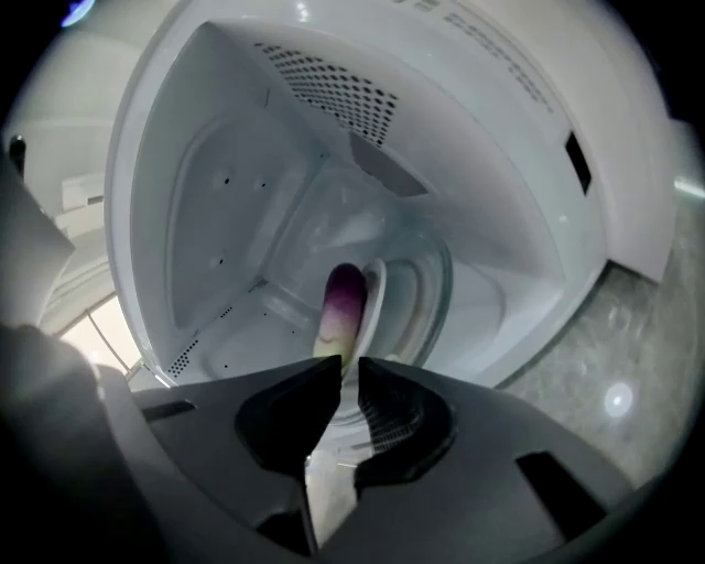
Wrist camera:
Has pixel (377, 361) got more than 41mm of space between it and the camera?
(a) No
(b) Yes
b
